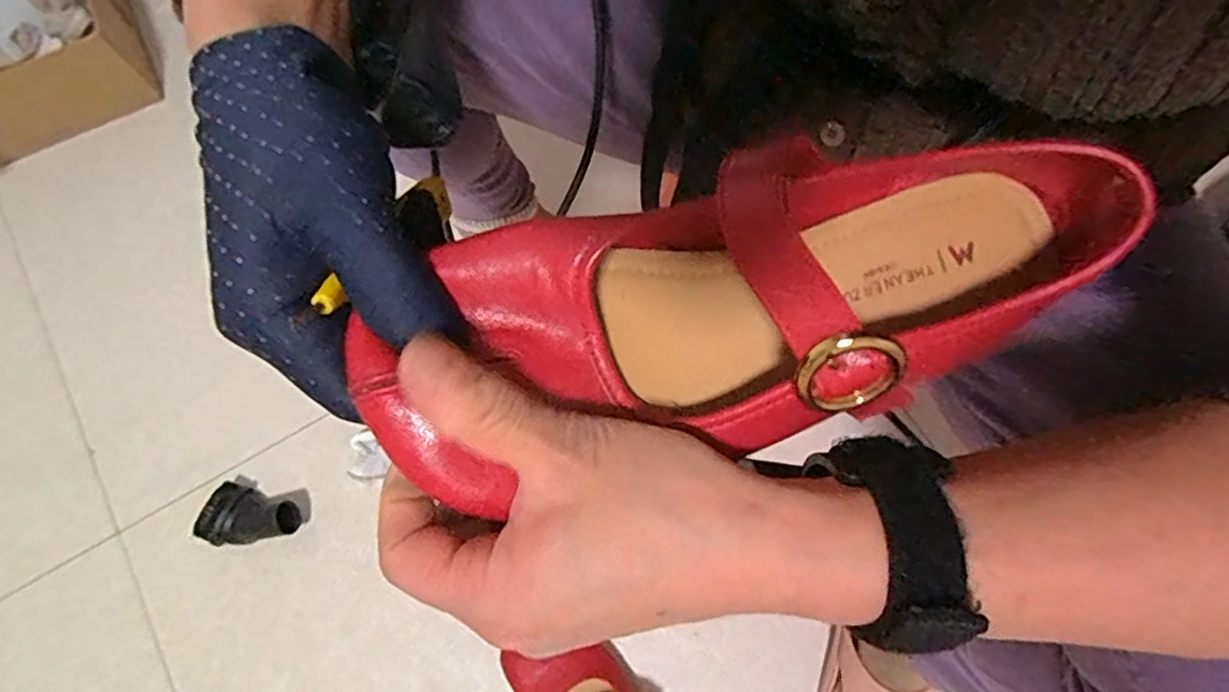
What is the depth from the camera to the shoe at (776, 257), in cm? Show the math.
Edge pixels: (359, 415), (1148, 175)
True size across the line of sight ~ 26.2 cm
Apparent size = sqrt((1148 - 359)**2 + (415 - 175)**2) = 825 px
Focal length ~ 670 px
Depth = focal length * true size / apparent size = 670 * 26.2 / 825 = 21.3 cm
